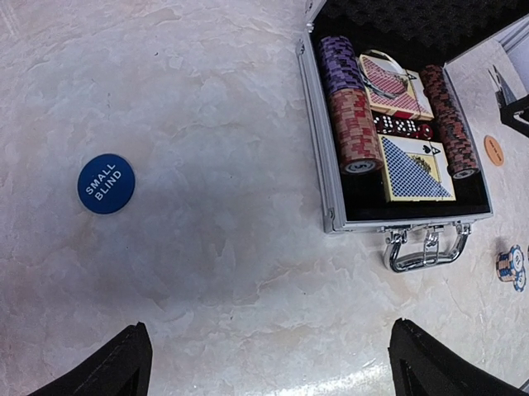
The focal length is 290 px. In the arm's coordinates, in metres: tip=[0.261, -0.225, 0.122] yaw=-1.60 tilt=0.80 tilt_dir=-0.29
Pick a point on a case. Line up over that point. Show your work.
Case: at (421, 33)
Where the gripper would land: (227, 315)
Offset right in the picture ≈ 0.206 m
Offset up in the picture ≈ 0.285 m
Picture right, in the arm's axes = (cos(yaw), sin(yaw)) = (cos(-1.60), sin(-1.60)) = (-0.029, -1.000)
Picture up, in the arm's axes = (-sin(yaw), cos(yaw)) = (1.000, -0.029)
Move = offset right * picture right + offset up * picture up = 0.206 * (-0.029, -1.000) + 0.285 * (1.000, -0.029) = (0.279, -0.214) m
Goal = tip + move = (0.261, -0.225) + (0.279, -0.214) = (0.540, -0.439) m
Distance to move = sqrt(0.279^2 + (-0.214)^2) = 0.352 m
Lined up to begin with (within 0.02 m)? 0.352 >= 0.02, so no
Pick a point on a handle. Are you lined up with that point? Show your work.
Handle: at (425, 259)
Where the gripper would land: (227, 315)
Offset right in the picture ≈ 0.178 m
Offset up in the picture ≈ 0.036 m
Picture right, in the arm's axes = (cos(yaw), sin(yaw)) = (cos(-1.60), sin(-1.60)) = (-0.029, -1.000)
Picture up, in the arm's axes = (-sin(yaw), cos(yaw)) = (1.000, -0.029)
Move = offset right * picture right + offset up * picture up = 0.178 * (-0.029, -1.000) + 0.036 * (1.000, -0.029) = (0.031, -0.179) m
Goal = tip + move = (0.261, -0.225) + (0.031, -0.179) = (0.292, -0.404) m
Distance to move = sqrt(0.031^2 + (-0.179)^2) = 0.182 m
Lined up (within 0.02 m)? 0.182 >= 0.02, so no
